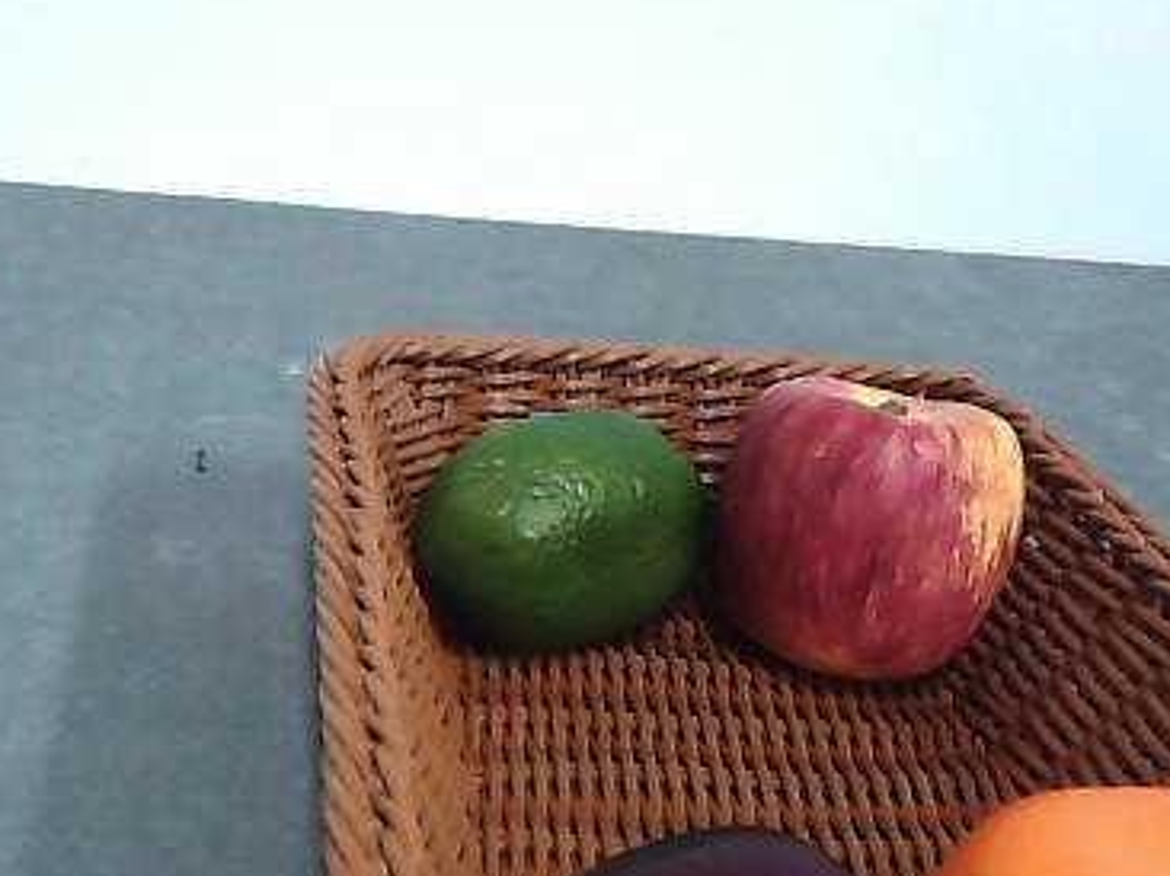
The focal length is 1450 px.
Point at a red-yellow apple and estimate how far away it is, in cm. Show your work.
Position in the image: (867, 513)
Endpoints: (717, 502), (1012, 561)
Size in the image = √((1012 − 717)² + (561 − 502)²) = 301 px
Real size ≈ 6.9 cm
Depth = focal length × real size ÷ size in the image = 1450 × 6.9 ÷ 301 = 33.2 cm
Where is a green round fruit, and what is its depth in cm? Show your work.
Position in the image: (561, 522)
Endpoints: (540, 413), (579, 643)
Size in the image = √((579 − 540)² + (643 − 413)²) = 233 px
Real size ≈ 5.6 cm
Depth = focal length × real size ÷ size in the image = 1450 × 5.6 ÷ 233 = 34.8 cm
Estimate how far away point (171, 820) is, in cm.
31.9
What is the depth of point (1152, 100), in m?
0.710
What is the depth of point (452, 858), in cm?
26.9
